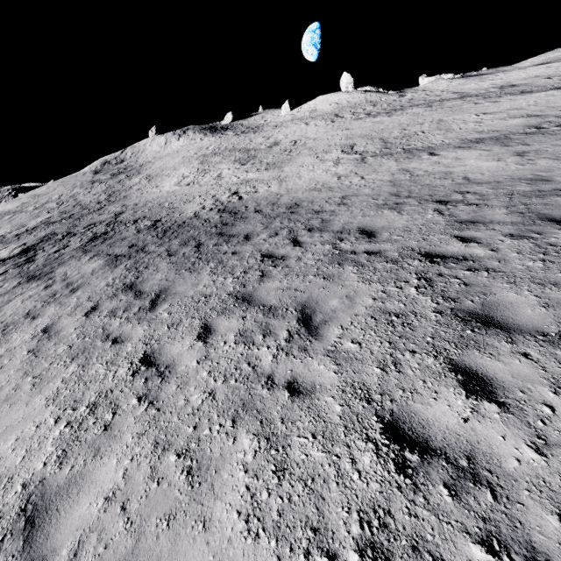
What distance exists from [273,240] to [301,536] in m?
7.52

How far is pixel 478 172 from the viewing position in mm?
10820

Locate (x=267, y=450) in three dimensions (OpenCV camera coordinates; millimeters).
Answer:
(-135, 1809, 2977)

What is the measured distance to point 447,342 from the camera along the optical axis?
367cm

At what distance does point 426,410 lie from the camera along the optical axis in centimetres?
293

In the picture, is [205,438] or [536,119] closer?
[205,438]

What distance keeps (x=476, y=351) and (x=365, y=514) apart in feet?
7.56

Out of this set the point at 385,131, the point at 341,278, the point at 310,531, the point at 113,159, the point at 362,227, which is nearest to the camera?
the point at 310,531

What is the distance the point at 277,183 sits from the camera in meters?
18.8

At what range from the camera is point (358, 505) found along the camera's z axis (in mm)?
2371

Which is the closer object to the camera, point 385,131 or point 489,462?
point 489,462

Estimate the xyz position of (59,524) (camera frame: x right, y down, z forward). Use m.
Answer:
(-2.26, 2.49, 2.86)

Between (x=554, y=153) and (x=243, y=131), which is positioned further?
(x=243, y=131)

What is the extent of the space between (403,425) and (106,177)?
2116 inches

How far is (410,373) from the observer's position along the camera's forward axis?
337cm

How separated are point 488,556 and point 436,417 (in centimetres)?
105

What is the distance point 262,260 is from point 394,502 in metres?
6.01

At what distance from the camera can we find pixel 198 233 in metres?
11.9

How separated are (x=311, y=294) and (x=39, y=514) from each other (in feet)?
15.2

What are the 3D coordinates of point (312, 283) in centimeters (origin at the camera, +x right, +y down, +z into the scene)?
(67, 6, 589)

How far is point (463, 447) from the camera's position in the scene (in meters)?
2.55

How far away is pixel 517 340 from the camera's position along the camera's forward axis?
344 centimetres

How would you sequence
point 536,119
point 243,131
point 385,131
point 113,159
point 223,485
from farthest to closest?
point 113,159
point 243,131
point 385,131
point 536,119
point 223,485
